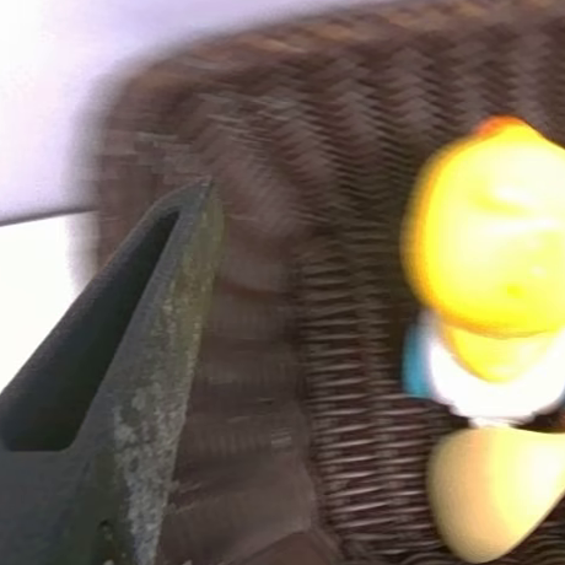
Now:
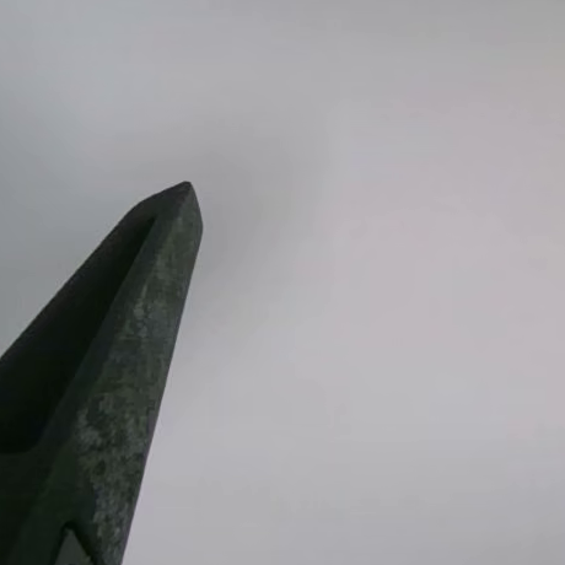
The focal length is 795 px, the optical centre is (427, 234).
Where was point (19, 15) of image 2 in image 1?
out of view
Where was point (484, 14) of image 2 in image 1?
out of view
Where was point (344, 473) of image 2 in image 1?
out of view
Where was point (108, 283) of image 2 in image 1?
on the gripper
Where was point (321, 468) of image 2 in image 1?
out of view
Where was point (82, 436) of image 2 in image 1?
on the gripper
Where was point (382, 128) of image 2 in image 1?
out of view
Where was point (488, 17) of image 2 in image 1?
out of view
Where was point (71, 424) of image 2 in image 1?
on the gripper
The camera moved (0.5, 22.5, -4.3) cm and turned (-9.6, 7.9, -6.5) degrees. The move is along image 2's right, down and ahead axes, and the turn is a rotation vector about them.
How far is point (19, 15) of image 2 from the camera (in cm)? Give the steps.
In image 1: out of view, so can't triangulate
Depth ≈ 32.5 cm
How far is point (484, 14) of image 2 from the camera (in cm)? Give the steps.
In image 1: out of view, so can't triangulate
Depth ≈ 34.0 cm
